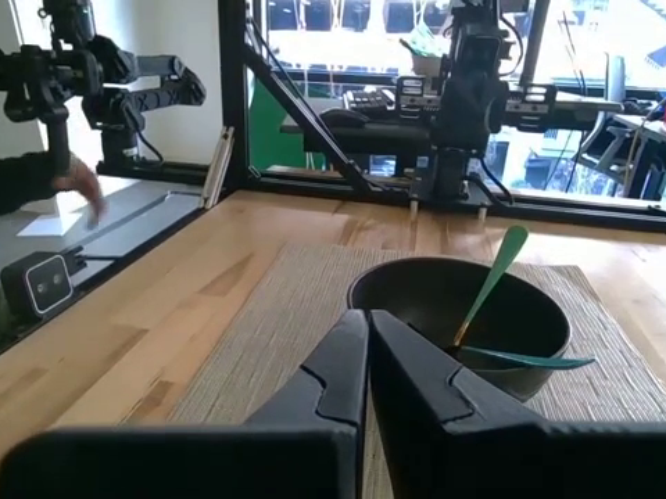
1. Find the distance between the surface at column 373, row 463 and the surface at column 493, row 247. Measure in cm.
39.6
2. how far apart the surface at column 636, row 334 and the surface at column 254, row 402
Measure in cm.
35.9
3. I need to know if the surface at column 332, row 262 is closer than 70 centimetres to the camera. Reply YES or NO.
YES
